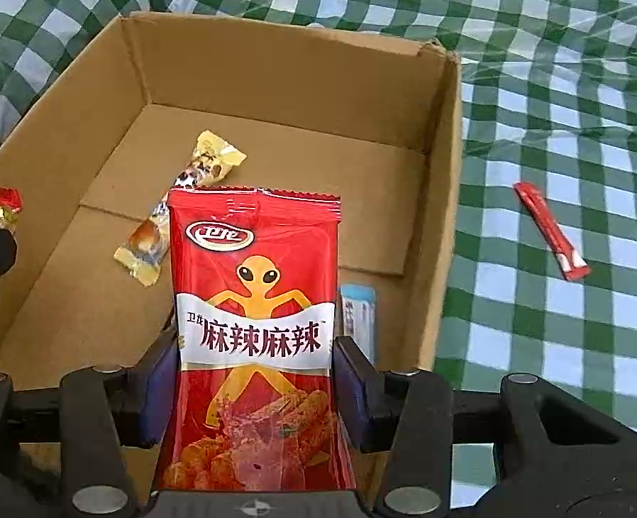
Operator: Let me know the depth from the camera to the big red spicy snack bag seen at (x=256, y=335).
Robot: 0.142 m
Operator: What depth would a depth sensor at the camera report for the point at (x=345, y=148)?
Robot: 0.432 m
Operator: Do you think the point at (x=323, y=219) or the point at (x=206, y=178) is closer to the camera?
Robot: the point at (x=323, y=219)
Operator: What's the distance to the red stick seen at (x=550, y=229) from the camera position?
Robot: 0.410 m
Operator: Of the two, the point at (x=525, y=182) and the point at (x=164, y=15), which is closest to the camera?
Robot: the point at (x=164, y=15)
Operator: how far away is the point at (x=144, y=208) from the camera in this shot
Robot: 0.393 m
